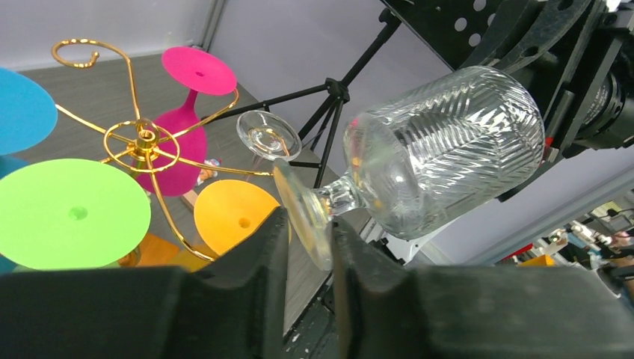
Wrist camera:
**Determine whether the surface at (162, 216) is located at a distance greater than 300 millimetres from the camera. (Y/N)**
Y

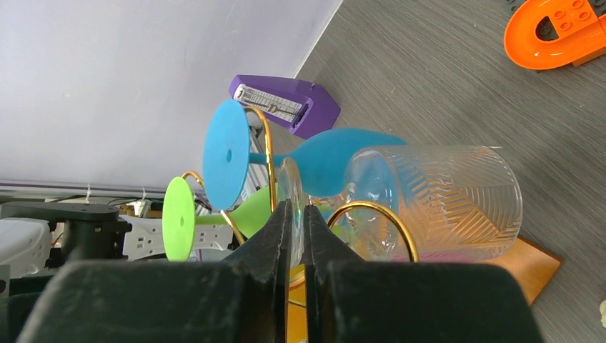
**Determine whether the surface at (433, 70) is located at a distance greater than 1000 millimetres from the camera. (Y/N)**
N

